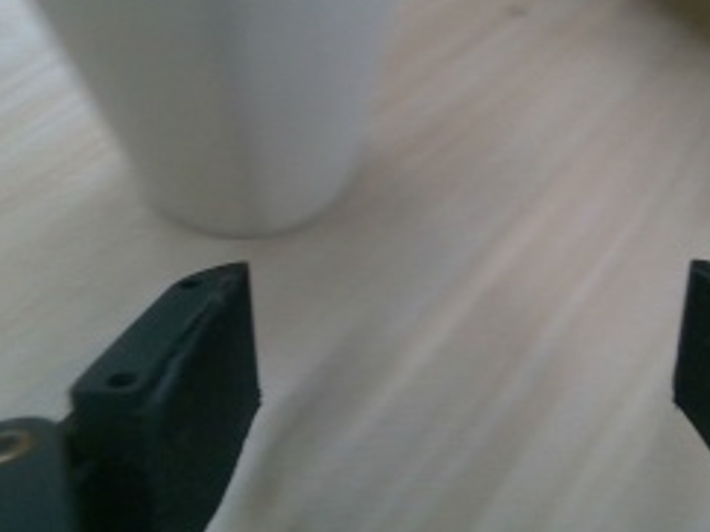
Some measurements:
**Question:** Say the depth of the spot at pixel x=162, y=144. Measure in m. Just the number.
**Answer:** 0.118

**Question:** What distance is the spot at pixel x=165, y=30 from the camera at? Measure in m. Just the number.
**Answer:** 0.089

**Question:** Could you tell me how far apart the spot at pixel x=165, y=30 and the spot at pixel x=317, y=249 really are? Measure in m. Just the number.
**Answer:** 0.067

**Question:** Depth to the spot at pixel x=632, y=86, please. Measure in m. Just the number.
**Answer:** 0.178

**Question:** At what distance from the camera does the spot at pixel x=92, y=518 appear? Measure in m. Just the number.
**Answer:** 0.069

**Question:** Camera distance of the spot at pixel x=317, y=249? Measure in m. Just the number.
**Answer:** 0.147

**Question:** From the camera, how far is the spot at pixel x=702, y=133? Measure in m. Just the number.
**Answer:** 0.170

**Question:** Looking at this photo, what's the depth of the spot at pixel x=670, y=270? Measure in m. Just the number.
**Answer:** 0.147

